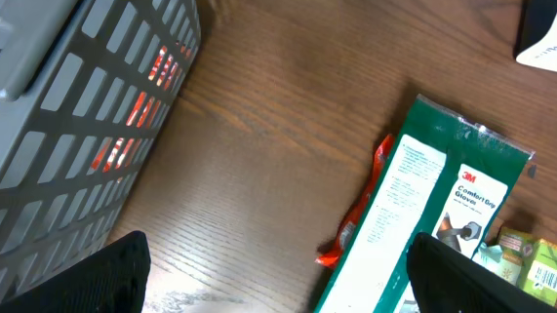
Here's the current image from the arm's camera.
[request] In this image, how far are the gripper's fingertips from the grey basket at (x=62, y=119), in cm? Use a full sentence.
[reply] From the end effector fingertips to the grey basket it is 11.6 cm.
